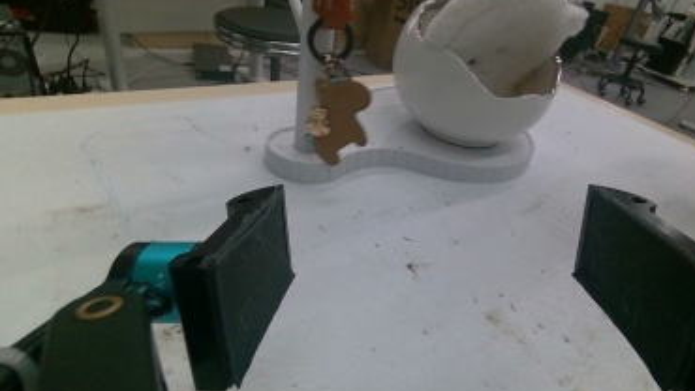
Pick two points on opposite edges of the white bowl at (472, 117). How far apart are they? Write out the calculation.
Actual size ≈ 12.5 cm
Edge pixels: (401, 38), (537, 122)
Size in pixels = √((537 - 401)² + (122 - 38)²) = 160 px
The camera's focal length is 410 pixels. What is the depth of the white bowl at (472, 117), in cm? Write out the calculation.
Distance from the camera = focal length × actual size / size in pixels = 410 × 12.5 / 160 = 32.0 cm
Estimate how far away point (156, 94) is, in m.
0.34
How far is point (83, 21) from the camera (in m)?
2.07
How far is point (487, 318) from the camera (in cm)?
21.1
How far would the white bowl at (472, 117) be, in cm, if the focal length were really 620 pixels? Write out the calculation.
Distance from the camera = focal length × actual size / size in pixels = 620 × 12.5 / 160 = 48.4 cm
